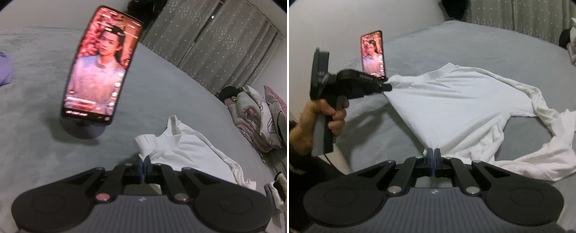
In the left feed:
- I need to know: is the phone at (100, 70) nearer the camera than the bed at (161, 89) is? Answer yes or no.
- yes
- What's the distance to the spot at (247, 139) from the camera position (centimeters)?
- Close to 85.1 cm.
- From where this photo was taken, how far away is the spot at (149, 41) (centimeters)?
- Its depth is about 209.1 cm.
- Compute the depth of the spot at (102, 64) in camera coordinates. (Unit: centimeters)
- About 15.0 cm from the camera.
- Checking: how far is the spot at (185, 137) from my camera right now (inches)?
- It's roughly 11.8 in from the lens.
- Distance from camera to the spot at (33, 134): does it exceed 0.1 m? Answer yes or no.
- yes
